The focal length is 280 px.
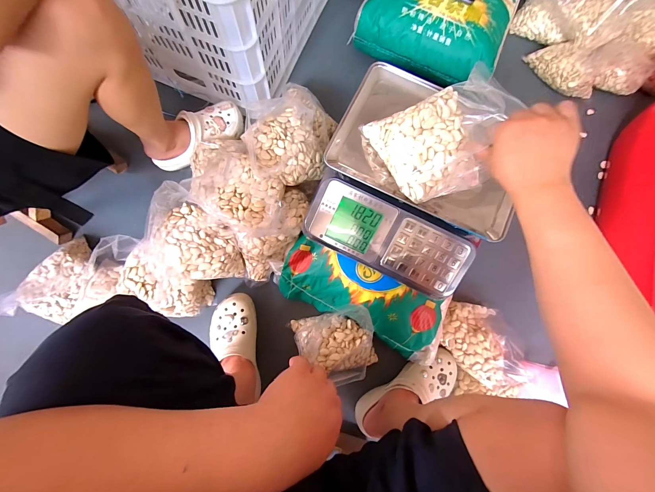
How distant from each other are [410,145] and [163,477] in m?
0.463

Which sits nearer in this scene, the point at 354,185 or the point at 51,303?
the point at 354,185

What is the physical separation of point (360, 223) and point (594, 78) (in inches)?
34.23

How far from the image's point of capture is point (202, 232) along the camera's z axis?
0.590 m

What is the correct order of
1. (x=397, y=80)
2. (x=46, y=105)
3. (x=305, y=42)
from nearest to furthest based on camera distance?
1. (x=46, y=105)
2. (x=397, y=80)
3. (x=305, y=42)

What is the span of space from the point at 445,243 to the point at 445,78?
1.651 ft

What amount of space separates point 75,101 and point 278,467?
55.3cm

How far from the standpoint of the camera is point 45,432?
184 mm

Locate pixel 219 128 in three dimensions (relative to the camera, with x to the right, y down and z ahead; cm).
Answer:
(-27.4, -29.8, 71.8)

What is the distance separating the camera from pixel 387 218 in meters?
0.524

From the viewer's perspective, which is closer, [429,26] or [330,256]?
[330,256]

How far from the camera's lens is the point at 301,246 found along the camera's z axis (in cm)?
59.6

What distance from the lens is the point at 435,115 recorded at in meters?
0.445

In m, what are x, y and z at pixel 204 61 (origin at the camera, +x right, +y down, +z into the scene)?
(-0.283, -0.423, 0.647)

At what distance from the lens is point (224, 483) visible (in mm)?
191

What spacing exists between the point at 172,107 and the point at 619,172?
3.889 ft

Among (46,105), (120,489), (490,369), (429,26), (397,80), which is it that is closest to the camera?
(120,489)

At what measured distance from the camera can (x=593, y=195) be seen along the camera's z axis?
2.653 ft

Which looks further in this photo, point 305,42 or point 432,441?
point 305,42

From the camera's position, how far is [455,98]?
1.481 ft

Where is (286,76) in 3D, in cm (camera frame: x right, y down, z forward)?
(-11.4, -48.0, 80.0)

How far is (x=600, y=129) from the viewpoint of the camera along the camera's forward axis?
847mm

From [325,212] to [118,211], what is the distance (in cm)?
60.4
